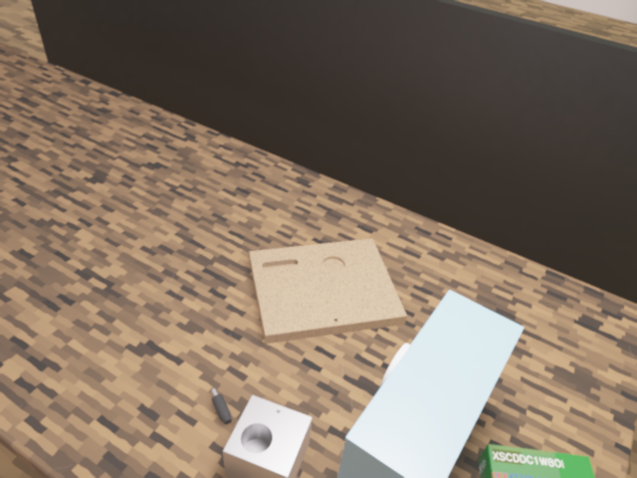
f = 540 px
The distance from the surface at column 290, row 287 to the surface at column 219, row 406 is 7 inches.
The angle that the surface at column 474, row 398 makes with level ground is 0°.
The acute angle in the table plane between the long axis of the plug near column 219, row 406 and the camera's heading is 33°.
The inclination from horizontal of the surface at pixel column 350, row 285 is 0°.
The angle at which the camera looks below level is 42°.
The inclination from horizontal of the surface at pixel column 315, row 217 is 0°.
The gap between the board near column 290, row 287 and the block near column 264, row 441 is 4 inches.
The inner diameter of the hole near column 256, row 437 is 1 inch.
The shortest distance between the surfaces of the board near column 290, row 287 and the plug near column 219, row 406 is 3 inches.
